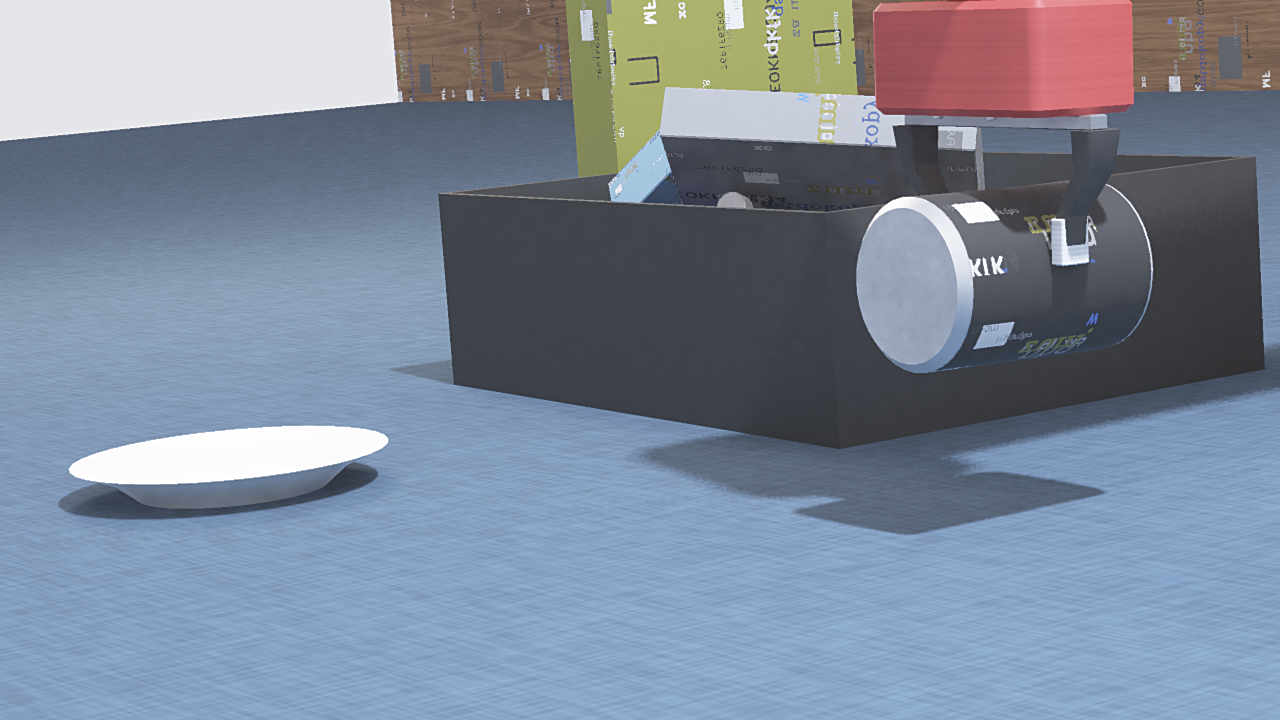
Which one is more in the foreground, the plate at (229, 463) or the can at (998, 278)?
From the camera's viewpoint, the closer of the plate at (229, 463) and the can at (998, 278) is the can.
Nearer to camera: the spot at pixel (1009, 541), or the box at (799, 150)?
Of the spot at pixel (1009, 541) and the box at (799, 150), the lower depth value goes to the spot at pixel (1009, 541).
The spot at pixel (822, 367) is how far from the camera, in m?
In this image, the depth of the spot at pixel (822, 367) is roughly 1.42 metres.
Okay, how far behind the spot at pixel (527, 653) does the spot at pixel (286, 446) sit, in m?
With the spot at pixel (527, 653) set to zero depth, the spot at pixel (286, 446) sits at 0.45 metres.
Which of the two, the spot at pixel (721, 142) or the spot at pixel (518, 580), is further from the camera?
Of the pair the spot at pixel (721, 142) and the spot at pixel (518, 580), the one farther out is the spot at pixel (721, 142).
What's the distance to the spot at pixel (979, 99) from the camera position, in m?
The depth at the spot at pixel (979, 99) is 1.16 metres.
